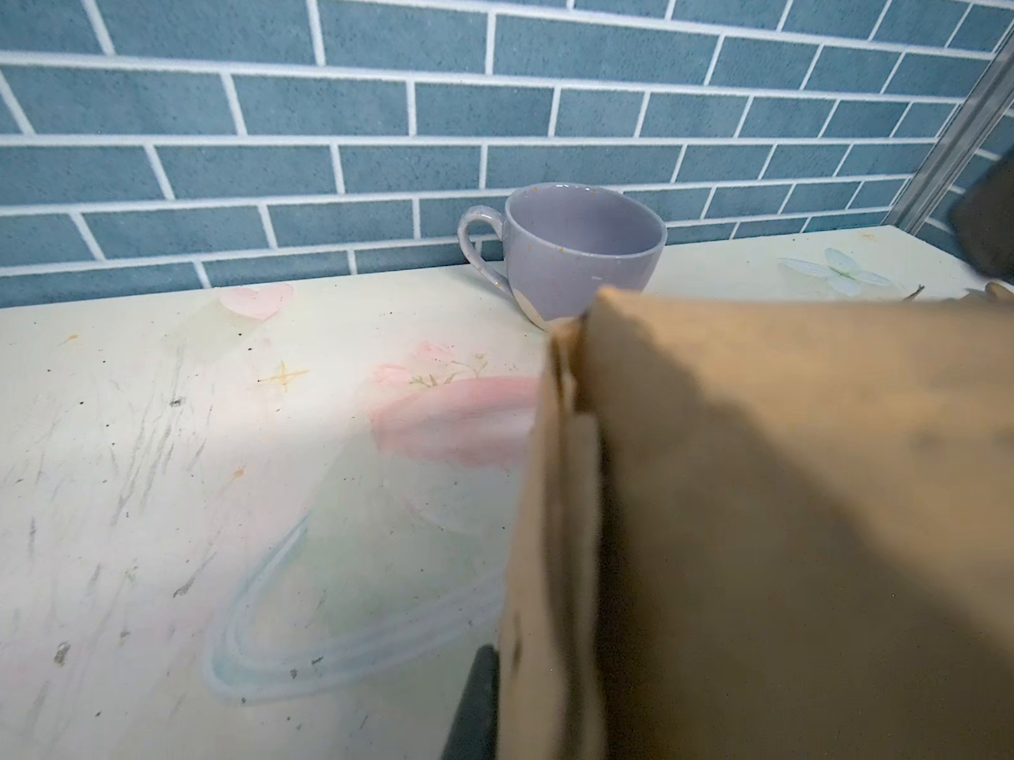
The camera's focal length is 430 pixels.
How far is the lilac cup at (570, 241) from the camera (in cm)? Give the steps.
Physical size ≈ 13.7 cm
Edges: (487, 277), (649, 209)
Size in the image = √((649 − 487)² + (277 − 209)²) = 176 px
Depth = focal length × physical size / size in the image = 430 × 13.7 / 176 = 33.5 cm
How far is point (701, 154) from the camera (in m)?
0.464
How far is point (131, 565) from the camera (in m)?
0.200
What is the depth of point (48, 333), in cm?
29.8
